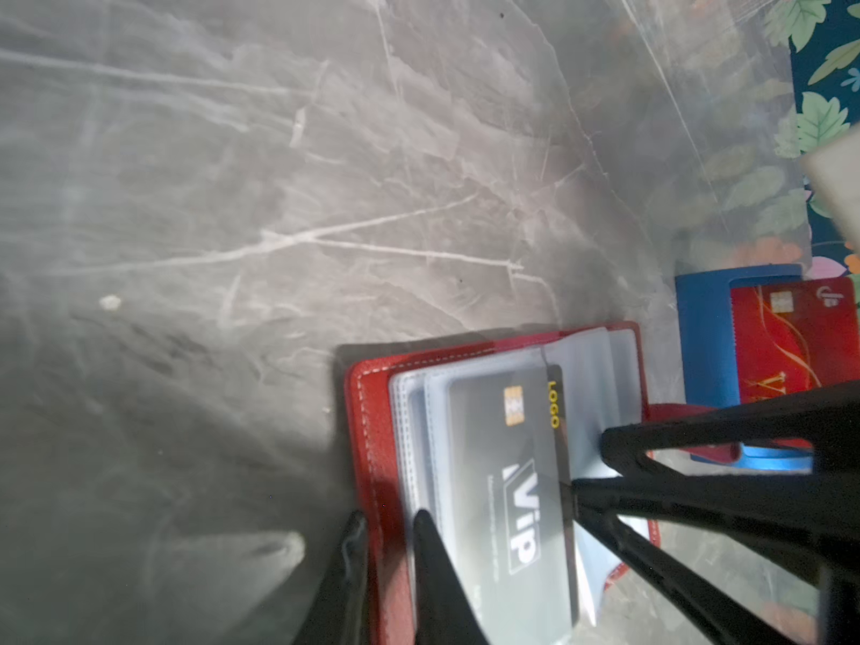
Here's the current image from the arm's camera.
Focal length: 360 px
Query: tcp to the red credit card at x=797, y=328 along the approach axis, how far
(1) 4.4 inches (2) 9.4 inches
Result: 1
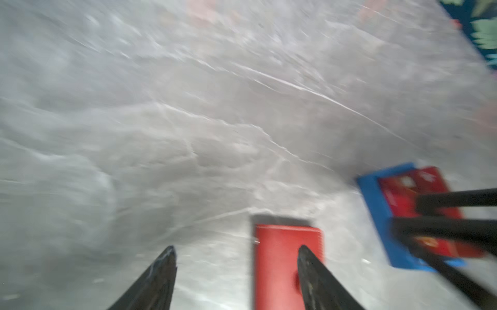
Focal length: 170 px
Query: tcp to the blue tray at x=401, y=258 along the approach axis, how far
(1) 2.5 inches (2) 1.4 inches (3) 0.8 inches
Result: 1
